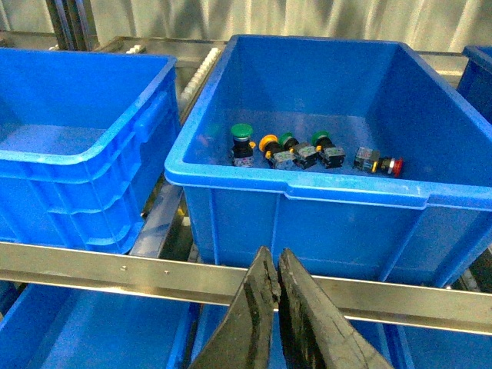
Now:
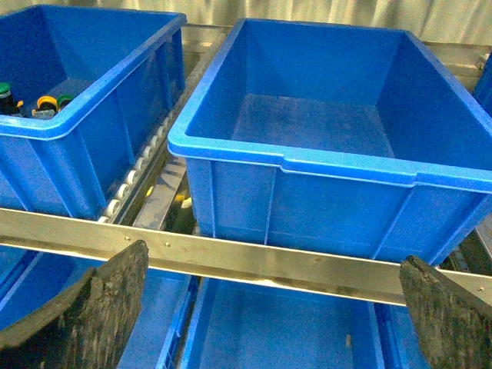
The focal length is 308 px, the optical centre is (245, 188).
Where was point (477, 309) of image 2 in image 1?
on the gripper
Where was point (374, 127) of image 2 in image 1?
[372, 139]
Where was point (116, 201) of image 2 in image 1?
hidden
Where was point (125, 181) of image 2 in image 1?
hidden
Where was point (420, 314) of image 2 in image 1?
on the gripper
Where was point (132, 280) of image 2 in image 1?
on the gripper
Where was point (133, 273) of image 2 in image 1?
on the gripper
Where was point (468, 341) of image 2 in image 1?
on the gripper
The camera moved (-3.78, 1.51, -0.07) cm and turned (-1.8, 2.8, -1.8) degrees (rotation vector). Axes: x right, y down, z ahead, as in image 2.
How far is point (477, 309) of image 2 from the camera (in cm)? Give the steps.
Same point in image 1: it moves with the camera, so can't triangulate
Depth by eye ≈ 7.6 cm
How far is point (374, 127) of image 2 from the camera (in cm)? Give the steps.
Same point in image 1: (372, 139)
Lens distortion: small
Corrected for the turn = (372, 139) rotated by (1.8, -2.8, 1.8) degrees = (357, 134)
Parallax in x = 357 − 374 = -17 px
Pixels from centre = 357 − 245 = 112 px
Depth = (focal length × move right − pixels from centre × move ahead) / parallax = (308 × (-3.78) − 112 × (-0.07)) / (-17) = (-1164.24 − (-7.84)) / (-17) = -1156.4 / (-17) = 68.0 cm
